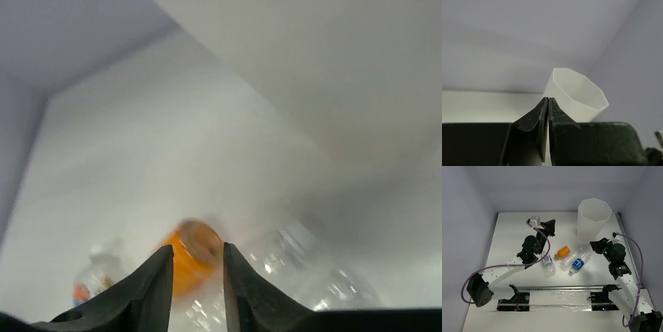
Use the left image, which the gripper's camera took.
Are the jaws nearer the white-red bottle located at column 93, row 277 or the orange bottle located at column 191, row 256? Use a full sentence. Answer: Among the white-red bottle located at column 93, row 277 and the orange bottle located at column 191, row 256, the end effector's fingertips are closer to the orange bottle.
